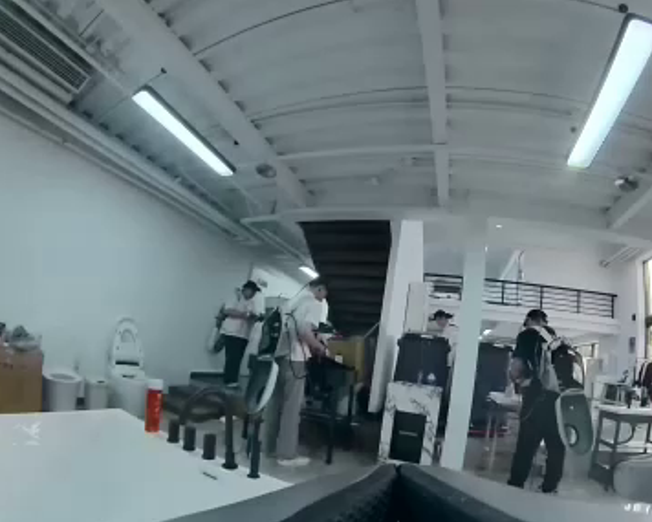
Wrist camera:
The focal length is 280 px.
The difference in camera distance, point (191,293) minus point (233,162), is 0.88 meters.
Between point (369,358) and point (592,187), the distance is 3.73 meters.
The camera depth at point (592,187) is 2.48 meters.
Point (369,358) lies at roughly 3.59 meters from the camera.
As the crow flies, point (570,478) to point (191,293) is 6.34 meters.
The estimated distance from point (273,431) to point (467,266) is 2.94 meters.
From the viewpoint of this photo, point (570,478) is 1.72 meters away.
The camera is separated from point (273,431) by 2.51 meters.
